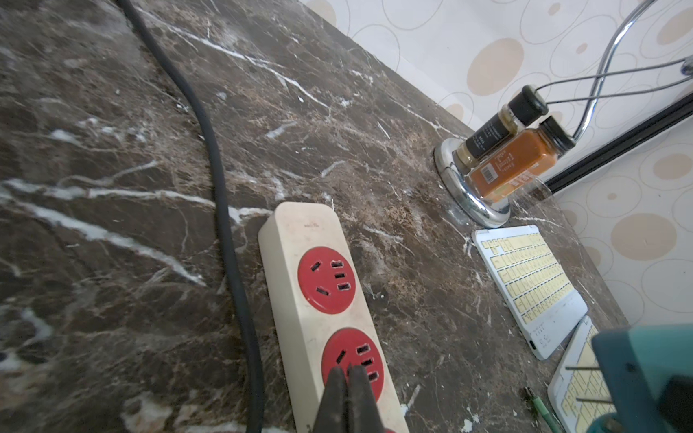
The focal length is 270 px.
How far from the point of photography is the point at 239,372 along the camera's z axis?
5.15 inches

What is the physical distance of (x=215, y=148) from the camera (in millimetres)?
182

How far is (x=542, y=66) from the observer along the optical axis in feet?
1.836

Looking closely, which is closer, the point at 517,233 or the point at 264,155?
the point at 264,155

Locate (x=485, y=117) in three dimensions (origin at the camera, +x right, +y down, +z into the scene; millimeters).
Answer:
(320, -213, 640)

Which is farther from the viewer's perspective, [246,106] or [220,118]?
[246,106]

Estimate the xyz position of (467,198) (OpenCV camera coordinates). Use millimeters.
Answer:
(159, -22, 362)

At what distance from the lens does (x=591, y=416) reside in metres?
0.288

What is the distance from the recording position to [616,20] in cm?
50.3

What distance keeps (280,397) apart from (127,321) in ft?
0.254

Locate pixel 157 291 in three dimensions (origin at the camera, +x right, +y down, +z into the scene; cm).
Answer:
(-9.1, 3.4, 12.9)

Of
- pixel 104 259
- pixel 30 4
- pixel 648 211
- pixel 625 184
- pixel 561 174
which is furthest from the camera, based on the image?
pixel 561 174

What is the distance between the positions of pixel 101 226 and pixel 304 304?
10.3cm

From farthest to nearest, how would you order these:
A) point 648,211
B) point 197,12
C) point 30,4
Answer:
point 648,211
point 197,12
point 30,4

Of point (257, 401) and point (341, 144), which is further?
point (341, 144)

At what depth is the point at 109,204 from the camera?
13.6cm

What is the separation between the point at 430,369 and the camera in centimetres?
20.1

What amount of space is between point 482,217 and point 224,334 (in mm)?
340

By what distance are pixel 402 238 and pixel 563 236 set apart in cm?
54.0

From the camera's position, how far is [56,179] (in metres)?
0.129

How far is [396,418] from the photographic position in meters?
0.133

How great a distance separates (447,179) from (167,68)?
0.322 meters

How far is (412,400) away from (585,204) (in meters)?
0.842
